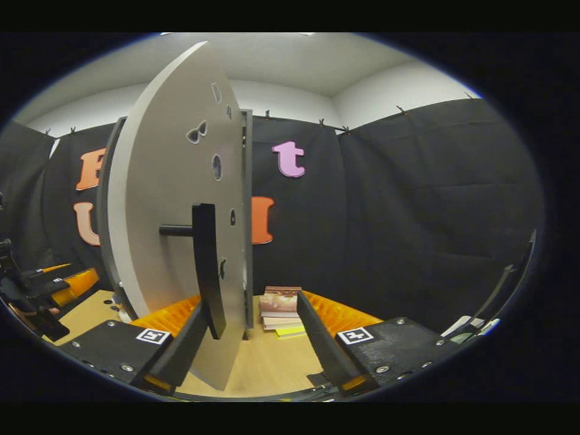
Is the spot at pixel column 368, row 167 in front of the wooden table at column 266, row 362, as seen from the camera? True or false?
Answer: False
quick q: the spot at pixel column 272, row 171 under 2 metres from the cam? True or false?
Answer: True
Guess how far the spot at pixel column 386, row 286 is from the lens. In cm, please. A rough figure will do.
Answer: The spot at pixel column 386, row 286 has a depth from the camera of 83 centimetres.
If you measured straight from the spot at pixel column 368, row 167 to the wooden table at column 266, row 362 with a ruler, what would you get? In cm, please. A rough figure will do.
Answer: Between the spot at pixel column 368, row 167 and the wooden table at column 266, row 362, the distance is 109 centimetres.
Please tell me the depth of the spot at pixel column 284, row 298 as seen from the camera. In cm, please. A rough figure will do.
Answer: The range from the camera to the spot at pixel column 284, row 298 is 71 centimetres.
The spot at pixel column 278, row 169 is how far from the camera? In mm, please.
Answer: From where the picture was taken, the spot at pixel column 278, row 169 is about 952 millimetres away.
